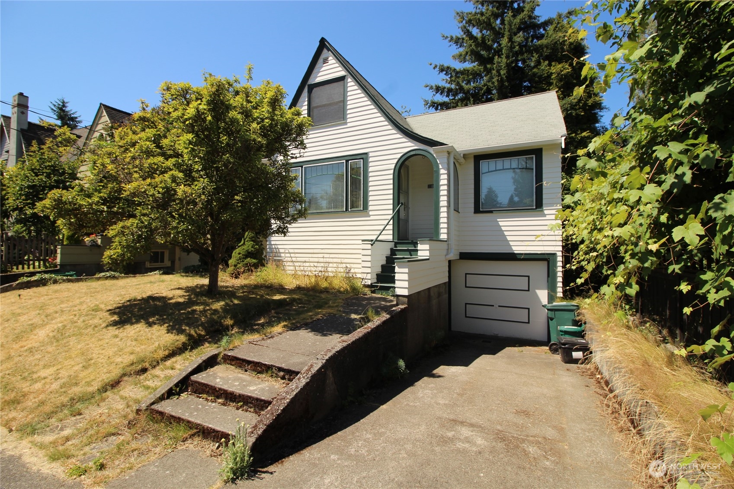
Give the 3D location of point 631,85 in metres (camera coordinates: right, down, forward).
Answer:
(2.69, -1.62, 3.83)

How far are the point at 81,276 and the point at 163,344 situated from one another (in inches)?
315

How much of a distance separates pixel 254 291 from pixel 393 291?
11.6ft

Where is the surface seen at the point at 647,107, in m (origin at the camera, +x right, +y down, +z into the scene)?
(2.68, -1.31, 3.60)

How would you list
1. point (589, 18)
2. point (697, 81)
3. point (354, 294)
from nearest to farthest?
point (697, 81) < point (589, 18) < point (354, 294)

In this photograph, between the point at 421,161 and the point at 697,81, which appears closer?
the point at 697,81

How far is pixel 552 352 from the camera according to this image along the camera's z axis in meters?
9.18

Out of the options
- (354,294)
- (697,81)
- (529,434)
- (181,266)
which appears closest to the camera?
(697,81)

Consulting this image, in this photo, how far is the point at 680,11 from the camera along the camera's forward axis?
308 cm

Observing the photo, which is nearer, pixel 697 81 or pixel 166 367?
pixel 697 81

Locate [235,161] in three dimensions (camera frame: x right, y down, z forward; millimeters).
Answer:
(-2428, -1528, 6922)

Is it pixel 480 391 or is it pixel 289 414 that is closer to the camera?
pixel 289 414

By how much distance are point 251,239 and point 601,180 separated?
10.2 m

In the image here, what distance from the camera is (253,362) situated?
212 inches

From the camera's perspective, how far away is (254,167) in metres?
7.16

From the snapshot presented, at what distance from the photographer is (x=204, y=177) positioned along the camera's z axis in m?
7.09

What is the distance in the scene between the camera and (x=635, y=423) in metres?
4.05

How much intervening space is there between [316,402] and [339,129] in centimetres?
855

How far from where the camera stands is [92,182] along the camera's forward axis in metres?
7.62

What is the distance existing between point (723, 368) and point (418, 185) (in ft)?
29.4

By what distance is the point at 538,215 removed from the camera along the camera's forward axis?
405 inches

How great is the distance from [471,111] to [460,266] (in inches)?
240

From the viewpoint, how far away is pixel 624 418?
448 centimetres
